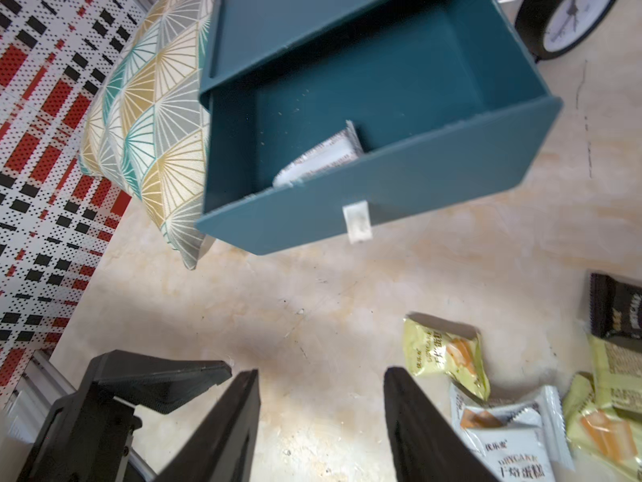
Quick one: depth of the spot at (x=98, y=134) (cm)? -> ~44.1 cm
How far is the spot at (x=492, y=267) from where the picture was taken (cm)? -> ~28.8 cm
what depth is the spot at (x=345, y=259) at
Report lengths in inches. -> ~14.0 in
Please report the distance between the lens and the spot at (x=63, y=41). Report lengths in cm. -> ~50.5 cm
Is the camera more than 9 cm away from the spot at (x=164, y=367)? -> yes
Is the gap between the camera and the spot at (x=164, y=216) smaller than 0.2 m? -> no
